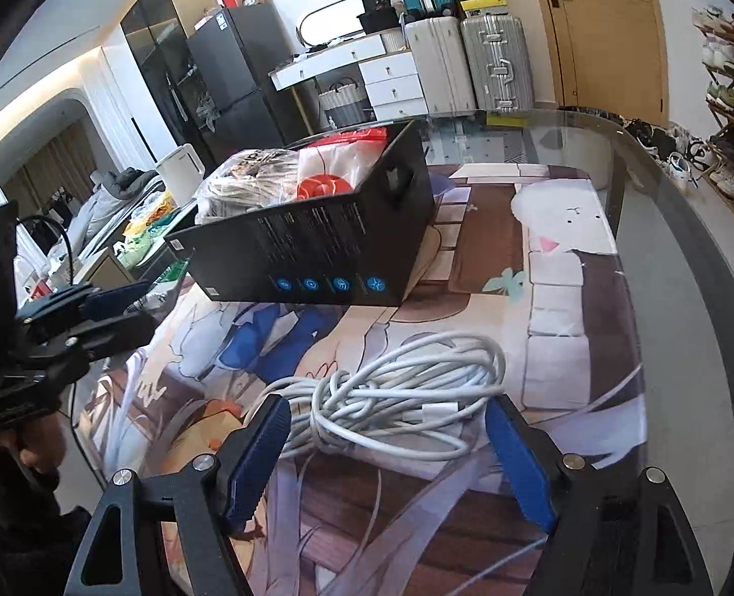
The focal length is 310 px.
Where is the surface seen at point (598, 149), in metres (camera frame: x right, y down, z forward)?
(0.296, -0.204, 0.291)

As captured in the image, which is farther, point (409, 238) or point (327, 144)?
point (409, 238)

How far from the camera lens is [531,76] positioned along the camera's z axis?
1.241 m

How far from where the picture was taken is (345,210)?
0.455 feet

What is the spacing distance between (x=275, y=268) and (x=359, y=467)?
4.96 inches

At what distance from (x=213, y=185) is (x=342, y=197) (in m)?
0.145

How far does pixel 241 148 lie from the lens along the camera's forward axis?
234.4 centimetres

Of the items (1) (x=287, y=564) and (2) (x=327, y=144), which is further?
(2) (x=327, y=144)

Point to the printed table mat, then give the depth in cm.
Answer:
[566, 283], 15.2 cm

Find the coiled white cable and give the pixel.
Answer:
[398,395]

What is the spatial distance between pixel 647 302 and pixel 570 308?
0.178ft

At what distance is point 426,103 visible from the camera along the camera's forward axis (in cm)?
162.9

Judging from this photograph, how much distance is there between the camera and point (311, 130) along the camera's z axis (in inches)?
88.30

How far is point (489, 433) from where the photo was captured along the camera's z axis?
0.329 ft

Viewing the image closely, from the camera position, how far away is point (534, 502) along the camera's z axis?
0.192 ft

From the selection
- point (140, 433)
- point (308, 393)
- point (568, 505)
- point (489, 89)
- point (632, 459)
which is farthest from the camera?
point (489, 89)

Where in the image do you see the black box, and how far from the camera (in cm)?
(322, 238), 15.6 cm

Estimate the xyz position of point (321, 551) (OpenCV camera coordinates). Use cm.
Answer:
(-2.1, 10.2, 9.5)

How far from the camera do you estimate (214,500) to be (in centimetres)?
6.0

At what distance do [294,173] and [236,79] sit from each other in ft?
7.969
